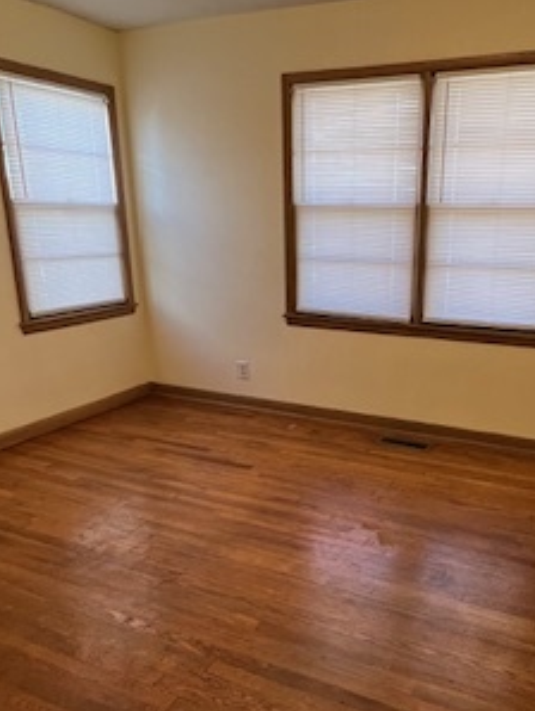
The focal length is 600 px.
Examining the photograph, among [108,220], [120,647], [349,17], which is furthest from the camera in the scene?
[108,220]

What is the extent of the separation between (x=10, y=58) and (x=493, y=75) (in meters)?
2.74

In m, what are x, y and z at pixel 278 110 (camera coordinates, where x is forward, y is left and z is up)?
(4.04, -0.11, 1.53)

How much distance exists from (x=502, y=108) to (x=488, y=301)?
1057 mm

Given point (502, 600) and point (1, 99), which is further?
point (1, 99)

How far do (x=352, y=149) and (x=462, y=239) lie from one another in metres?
0.90

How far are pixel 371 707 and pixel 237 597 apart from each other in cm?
72

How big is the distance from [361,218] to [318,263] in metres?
0.42

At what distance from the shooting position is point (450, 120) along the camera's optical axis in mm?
3499

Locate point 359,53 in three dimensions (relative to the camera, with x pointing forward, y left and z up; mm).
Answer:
(3704, -577, 1746)

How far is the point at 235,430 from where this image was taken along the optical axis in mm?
4130

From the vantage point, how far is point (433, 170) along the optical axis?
11.8 feet

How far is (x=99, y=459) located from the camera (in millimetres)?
3707

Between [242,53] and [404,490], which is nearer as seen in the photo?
[404,490]

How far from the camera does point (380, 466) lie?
3436mm

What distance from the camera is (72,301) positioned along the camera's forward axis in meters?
4.37

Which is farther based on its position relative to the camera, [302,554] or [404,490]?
[404,490]

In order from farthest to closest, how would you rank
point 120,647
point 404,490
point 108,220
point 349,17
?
point 108,220 → point 349,17 → point 404,490 → point 120,647

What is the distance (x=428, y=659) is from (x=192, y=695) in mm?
758

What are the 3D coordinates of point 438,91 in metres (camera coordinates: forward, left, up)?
(3.49, -1.00, 1.47)

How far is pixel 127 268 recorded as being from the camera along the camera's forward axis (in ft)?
15.6

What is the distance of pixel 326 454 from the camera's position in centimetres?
365

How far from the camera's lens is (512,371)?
3.51 meters
